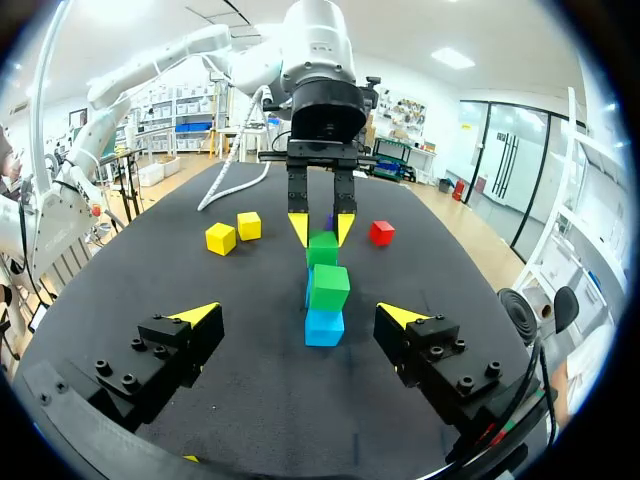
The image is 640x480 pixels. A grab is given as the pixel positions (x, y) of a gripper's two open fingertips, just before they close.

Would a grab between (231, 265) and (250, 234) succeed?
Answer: No

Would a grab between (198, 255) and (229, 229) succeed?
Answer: Yes

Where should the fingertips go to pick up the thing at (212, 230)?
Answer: [[195, 240], [244, 252]]

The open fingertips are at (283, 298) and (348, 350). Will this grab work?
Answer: No

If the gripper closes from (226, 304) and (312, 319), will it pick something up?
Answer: No

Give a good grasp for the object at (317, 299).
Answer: [[297, 305], [353, 309]]

